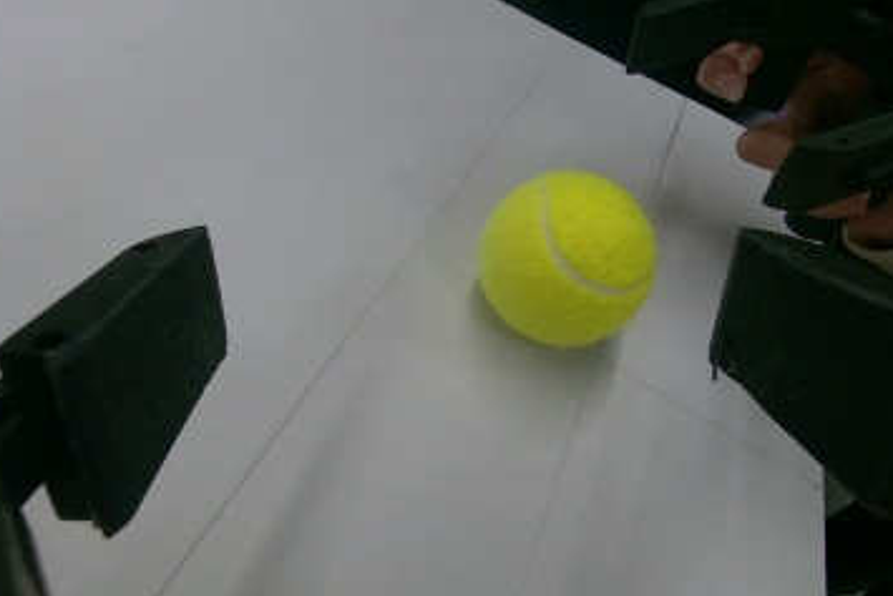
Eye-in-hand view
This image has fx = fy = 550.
(1) Would the fuzzy yellow tennis ball go between two walls 0.02 m apart? Write 1 for yes and 0 for no.
Solution: 0
(2) What's the distance to the fuzzy yellow tennis ball from the camera position?
Solution: about 0.181 m
